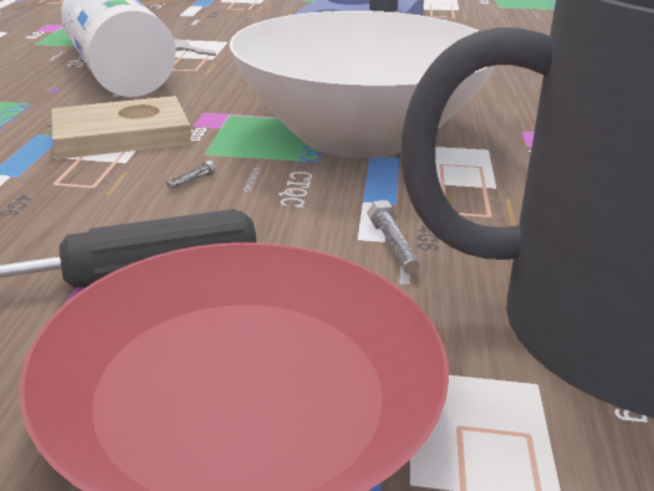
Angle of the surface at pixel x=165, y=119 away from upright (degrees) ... 90
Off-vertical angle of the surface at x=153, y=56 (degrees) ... 0
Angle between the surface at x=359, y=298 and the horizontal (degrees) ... 42
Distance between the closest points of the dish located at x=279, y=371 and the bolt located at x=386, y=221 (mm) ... 28
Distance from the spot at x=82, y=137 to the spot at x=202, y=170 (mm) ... 62
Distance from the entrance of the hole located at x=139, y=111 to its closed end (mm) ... 7
